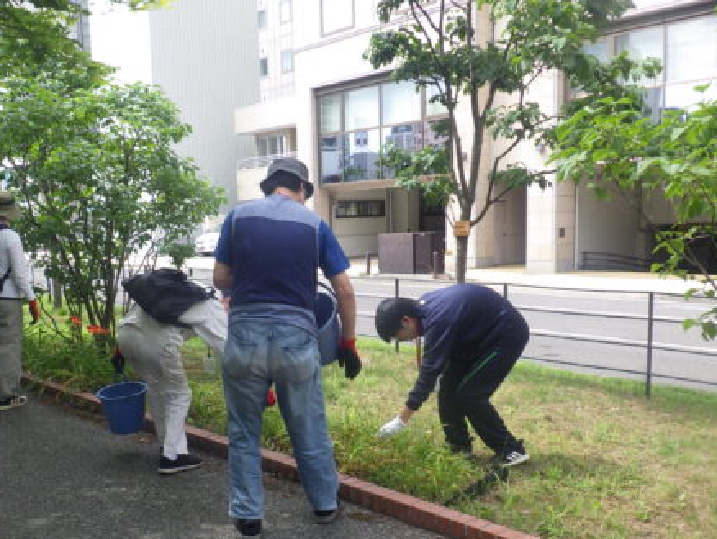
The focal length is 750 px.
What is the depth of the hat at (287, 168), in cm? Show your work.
Edges: (260, 184), (313, 184)
Actual span ≈ 24.1 cm
Apparent span = 313 - 260 = 53 px
Distance = focal length * actual span / apparent span = 750 * 24.1 / 53 = 341.0 cm
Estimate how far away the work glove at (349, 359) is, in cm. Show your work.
Edges: (342, 338), (353, 379)
Actual span ≈ 19.8 cm
Apparent span = sqrt((353 - 342)^2 + (379 - 338)^2) = 42 px
Distance = focal length * actual span / apparent span = 750 * 19.8 / 42 = 353.6 cm
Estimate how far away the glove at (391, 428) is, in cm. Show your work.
Edges: (377, 436), (403, 420)
Actual span ≈ 16.6 cm
Apparent span = sqrt((403 - 377)^2 + (436 - 420)^2) = 31 px
Distance = focal length * actual span / apparent span = 750 * 16.6 / 31 = 401.6 cm
